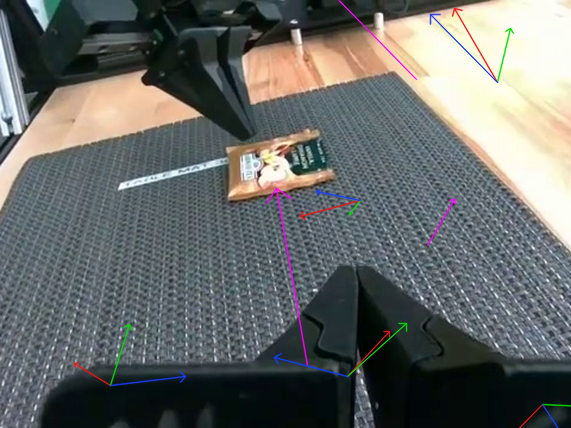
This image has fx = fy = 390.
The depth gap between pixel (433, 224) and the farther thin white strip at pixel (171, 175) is 0.092 metres.
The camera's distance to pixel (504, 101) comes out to 0.313 metres.
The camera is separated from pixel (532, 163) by 0.253 metres.
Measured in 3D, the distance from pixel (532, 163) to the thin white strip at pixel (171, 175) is 0.273 metres.
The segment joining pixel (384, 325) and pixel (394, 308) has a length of 0.006 metres.
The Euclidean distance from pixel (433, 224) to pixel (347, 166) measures 0.084 metres.
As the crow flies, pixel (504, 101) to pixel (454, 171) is 0.108 metres.
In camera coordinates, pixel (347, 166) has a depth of 0.289 metres.
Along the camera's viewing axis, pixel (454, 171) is 0.263 metres out.
